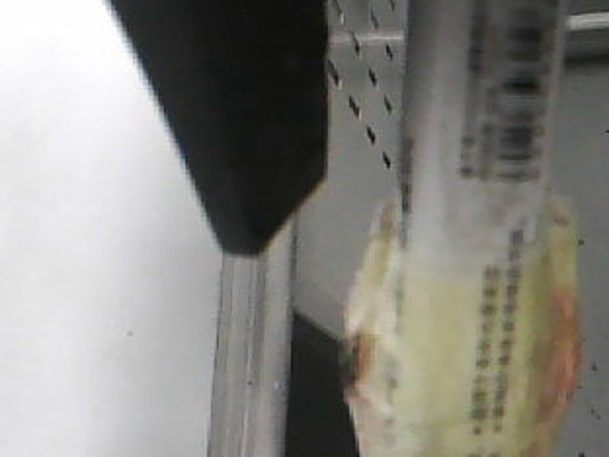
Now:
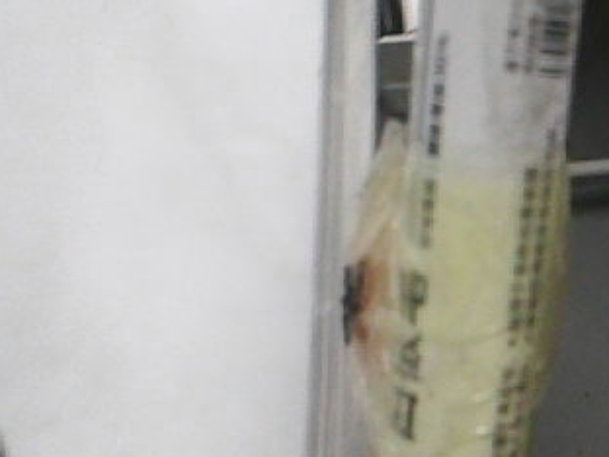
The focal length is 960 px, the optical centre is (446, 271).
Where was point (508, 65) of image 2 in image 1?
moved
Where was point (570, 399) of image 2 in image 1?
hidden
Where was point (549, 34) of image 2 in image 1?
moved
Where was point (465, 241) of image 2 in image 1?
moved
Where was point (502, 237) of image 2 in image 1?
moved
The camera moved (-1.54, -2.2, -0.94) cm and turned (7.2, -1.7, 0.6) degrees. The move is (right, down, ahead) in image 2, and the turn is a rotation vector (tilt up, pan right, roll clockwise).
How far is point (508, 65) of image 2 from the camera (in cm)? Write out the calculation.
Same point in image 1: it moved, so can't triangulate
Depth: about 8.8 cm
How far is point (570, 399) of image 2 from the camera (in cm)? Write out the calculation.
Same point in image 1: hidden, so can't triangulate
Depth: about 110.5 cm
